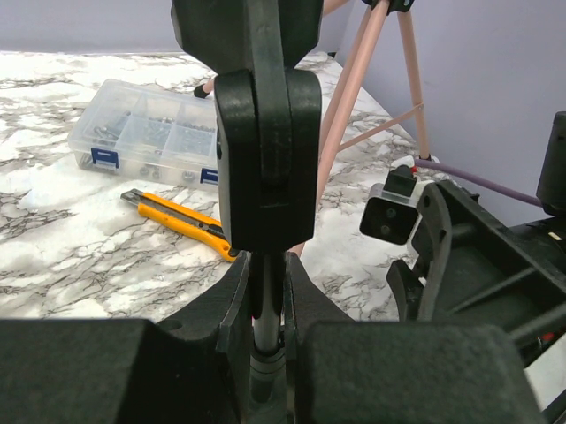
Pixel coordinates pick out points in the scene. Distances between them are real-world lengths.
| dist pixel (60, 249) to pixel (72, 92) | 26.8 cm. |
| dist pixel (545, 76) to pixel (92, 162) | 60.1 cm. |
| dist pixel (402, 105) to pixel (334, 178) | 28.7 cm. |
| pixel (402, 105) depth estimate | 68.1 cm. |
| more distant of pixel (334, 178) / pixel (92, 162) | Pixel (334, 178). |
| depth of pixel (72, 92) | 48.3 cm. |
